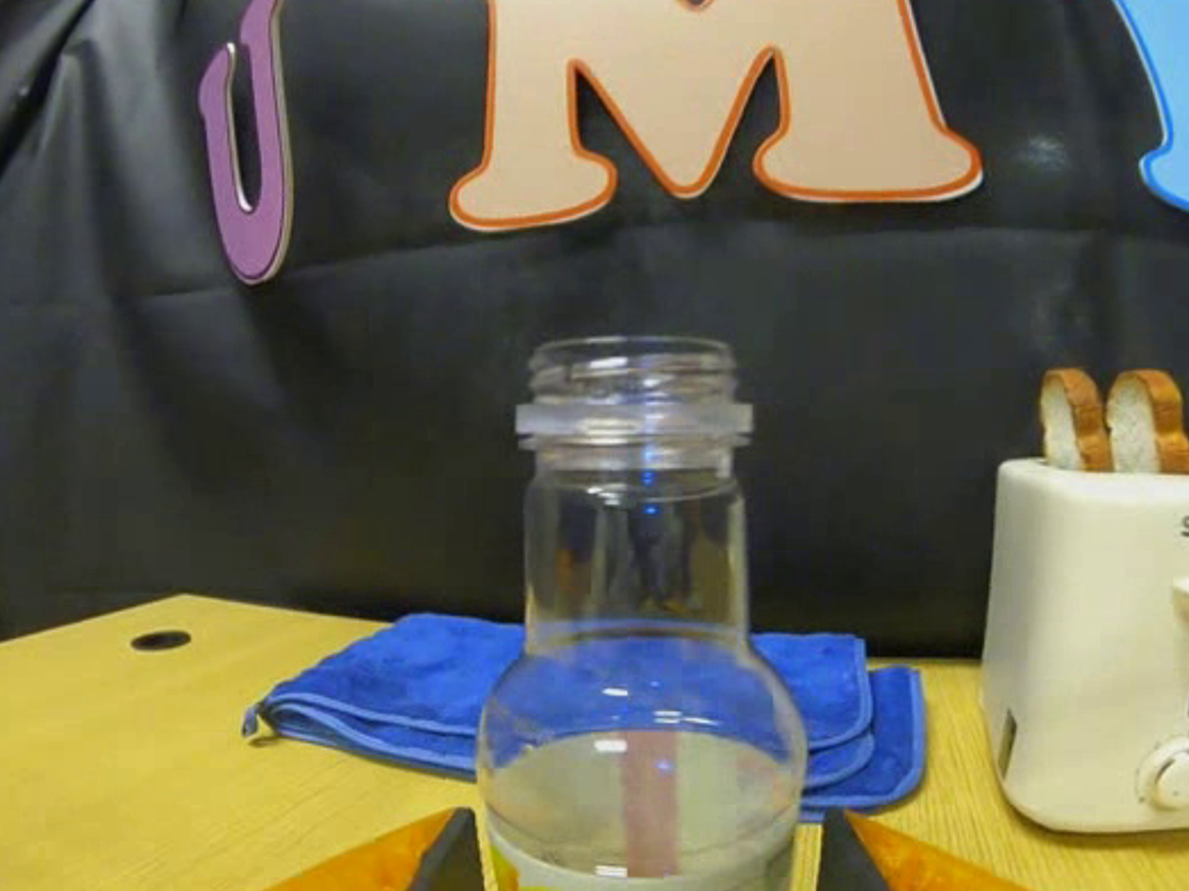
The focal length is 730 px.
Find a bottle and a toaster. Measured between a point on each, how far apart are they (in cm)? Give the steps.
Bottle: pixel (642, 769), depth ≈ 10.7 cm
Toaster: pixel (1146, 644), depth ≈ 21.7 cm
Gap across the image ≈ 17.8 cm
Depth gap = 21.7 − 10.7 = 11.0 cm
Distance = √(gap across the image² + depth gap²) = √(17.8² + 11.0²) = 20.9 cm
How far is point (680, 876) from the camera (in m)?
0.11
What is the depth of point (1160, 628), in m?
0.21
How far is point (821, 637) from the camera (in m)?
0.46
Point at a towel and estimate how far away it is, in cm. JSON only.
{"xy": [426, 687], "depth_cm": 40.4}
